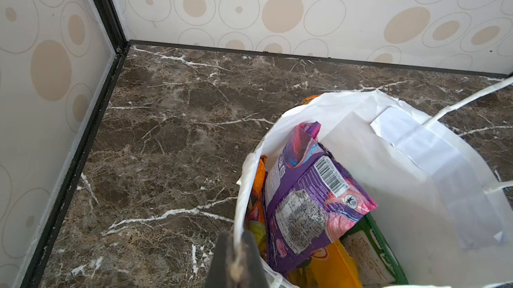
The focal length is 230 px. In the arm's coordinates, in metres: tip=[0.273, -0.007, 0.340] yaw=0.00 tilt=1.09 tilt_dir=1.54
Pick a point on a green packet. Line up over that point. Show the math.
Green packet: at (363, 240)
Spot straight below the gripper: (217, 279)
Gap right in the image ≈ 0.181 m
Gap up in the image ≈ 0.034 m
Image right, in the arm's axes = (cos(yaw), sin(yaw)) = (cos(0.00), sin(0.00)) = (1.000, 0.000)
Image up, in the arm's axes = (-sin(yaw), cos(yaw)) = (0.000, 1.000)
Move = gap right × image right + gap up × image up = 0.181 × (1.000, 0.000) + 0.034 × (0.000, 1.000) = (0.181, 0.034) m
Goal = tip + move = (0.273, -0.007) + (0.181, 0.034) = (0.454, 0.027) m
Distance to move = √(0.181² + 0.034²) = 0.184 m
Lined up before moving (within 0.02 m)? 0.184 ≥ 0.02, so no
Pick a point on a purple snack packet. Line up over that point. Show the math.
Purple snack packet: at (314, 200)
Spot straight below the gripper: (217, 279)
Gap right in the image ≈ 0.089 m
Gap up in the image ≈ 0.053 m
Image right, in the arm's axes = (cos(yaw), sin(yaw)) = (cos(0.00), sin(0.00)) = (1.000, 0.000)
Image up, in the arm's axes = (-sin(yaw), cos(yaw)) = (0.000, 1.000)
Move = gap right × image right + gap up × image up = 0.089 × (1.000, 0.000) + 0.053 × (0.000, 1.000) = (0.089, 0.053) m
Goal = tip + move = (0.273, -0.007) + (0.089, 0.053) = (0.362, 0.046) m
Distance to move = √(0.089² + 0.053²) = 0.104 m
Lined up before moving (within 0.02 m)? 0.104 ≥ 0.02, so no
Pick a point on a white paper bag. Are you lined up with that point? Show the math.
White paper bag: at (459, 245)
Spot straight below the gripper: (217, 279)
Gap right in the image ≈ 0.218 m
Gap up in the image ≈ 0.017 m
Image right, in the arm's axes = (cos(yaw), sin(yaw)) = (cos(0.00), sin(0.00)) = (1.000, 0.000)
Image up, in the arm's axes = (-sin(yaw), cos(yaw)) = (0.000, 1.000)
Move = gap right × image right + gap up × image up = 0.218 × (1.000, 0.000) + 0.017 × (0.000, 1.000) = (0.218, 0.017) m
Goal = tip + move = (0.273, -0.007) + (0.218, 0.017) = (0.491, 0.010) m
Distance to move = √(0.218² + 0.017²) = 0.219 m
Lined up (within 0.02 m)? 0.219 ≥ 0.02, so no
